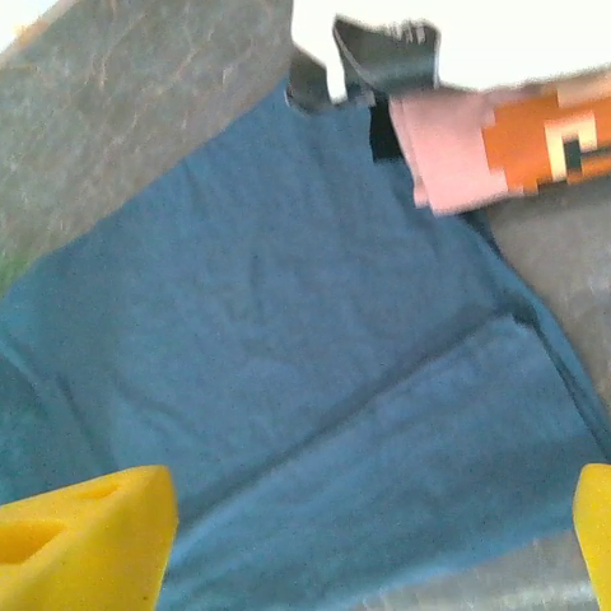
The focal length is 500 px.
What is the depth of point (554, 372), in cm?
27.5
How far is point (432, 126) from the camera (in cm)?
23.7
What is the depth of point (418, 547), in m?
0.305
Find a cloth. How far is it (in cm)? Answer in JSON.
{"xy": [372, 414], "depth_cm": 31.9}
